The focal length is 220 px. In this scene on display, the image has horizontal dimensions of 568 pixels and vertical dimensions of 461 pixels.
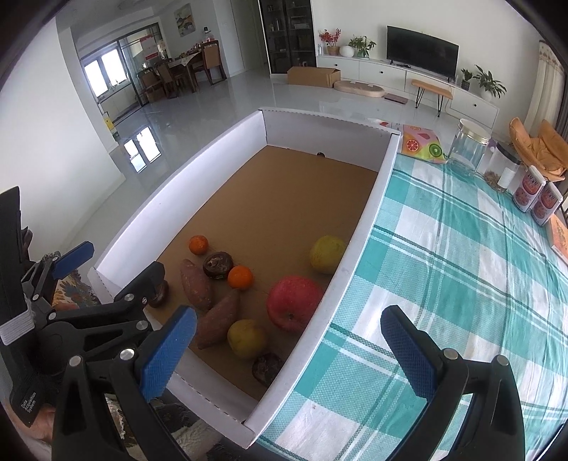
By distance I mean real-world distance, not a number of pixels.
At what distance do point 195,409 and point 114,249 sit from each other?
24.3 centimetres

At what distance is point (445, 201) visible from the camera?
35.4 centimetres

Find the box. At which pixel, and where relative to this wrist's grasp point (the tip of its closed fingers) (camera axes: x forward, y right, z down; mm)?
(305, 131), offset (285, 37, -273)

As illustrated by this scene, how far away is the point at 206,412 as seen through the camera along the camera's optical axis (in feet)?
0.427

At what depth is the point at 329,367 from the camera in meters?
0.232

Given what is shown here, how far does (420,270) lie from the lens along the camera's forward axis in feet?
0.935

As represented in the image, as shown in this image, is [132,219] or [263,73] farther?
[263,73]

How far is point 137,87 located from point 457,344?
222.80 inches

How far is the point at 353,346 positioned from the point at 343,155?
35.4 cm

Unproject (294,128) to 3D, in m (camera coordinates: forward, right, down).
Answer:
(0.421, 0.014, -0.248)

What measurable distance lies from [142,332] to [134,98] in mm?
5577

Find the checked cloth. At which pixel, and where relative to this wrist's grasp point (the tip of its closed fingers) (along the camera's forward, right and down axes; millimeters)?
[443, 283], offset (138, 237, 23)

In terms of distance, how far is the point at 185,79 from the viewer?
2.809m

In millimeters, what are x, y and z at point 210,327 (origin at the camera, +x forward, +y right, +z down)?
(232, -90, 98)

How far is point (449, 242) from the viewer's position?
304 mm

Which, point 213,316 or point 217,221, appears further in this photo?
point 217,221

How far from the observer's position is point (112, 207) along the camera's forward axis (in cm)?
138.3

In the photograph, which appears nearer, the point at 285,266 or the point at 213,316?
the point at 213,316

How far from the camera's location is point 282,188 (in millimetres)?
394

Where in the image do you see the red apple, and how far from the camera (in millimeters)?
(294, 303), 219 millimeters
